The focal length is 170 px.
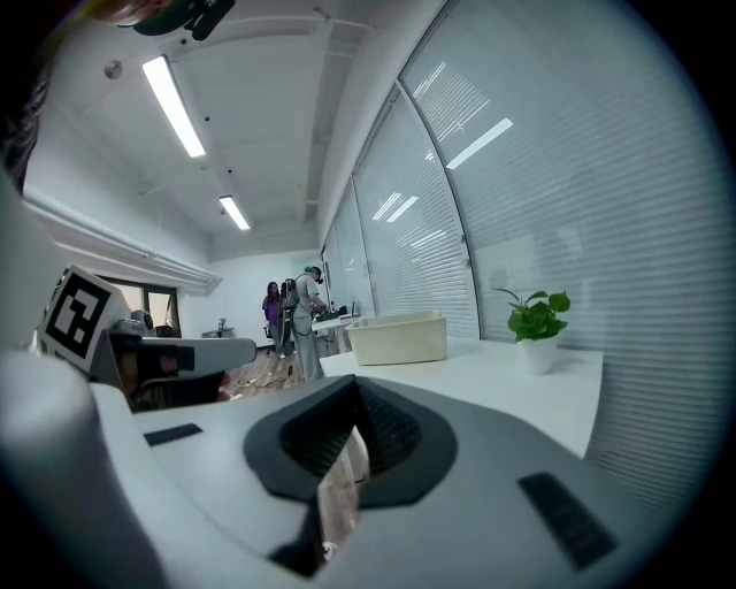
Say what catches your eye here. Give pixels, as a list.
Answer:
- blinds [575, 174]

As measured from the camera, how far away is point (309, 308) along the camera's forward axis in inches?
82.16

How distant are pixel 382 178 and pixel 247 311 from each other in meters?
4.420

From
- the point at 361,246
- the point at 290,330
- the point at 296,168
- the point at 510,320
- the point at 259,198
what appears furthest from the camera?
the point at 259,198

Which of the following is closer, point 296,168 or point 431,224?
point 431,224

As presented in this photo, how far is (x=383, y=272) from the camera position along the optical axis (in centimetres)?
143.6

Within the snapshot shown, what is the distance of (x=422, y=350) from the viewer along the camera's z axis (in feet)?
1.762

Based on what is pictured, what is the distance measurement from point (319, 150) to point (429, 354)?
3.410 m

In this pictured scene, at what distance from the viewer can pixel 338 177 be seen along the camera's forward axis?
2.180 metres

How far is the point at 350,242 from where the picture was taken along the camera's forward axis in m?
2.170

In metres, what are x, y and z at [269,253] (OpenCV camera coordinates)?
(-2.522, -1.020, 4.294)

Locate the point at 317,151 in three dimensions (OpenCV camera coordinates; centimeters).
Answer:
(-78.9, -243.0, 248.2)

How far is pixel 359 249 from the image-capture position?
1.875m

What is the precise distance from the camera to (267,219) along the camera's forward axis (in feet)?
13.603

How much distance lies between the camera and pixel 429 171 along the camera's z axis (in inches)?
30.13

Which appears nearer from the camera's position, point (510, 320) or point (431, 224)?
point (510, 320)

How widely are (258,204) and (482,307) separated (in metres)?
4.530

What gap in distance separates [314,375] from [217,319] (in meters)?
3.575
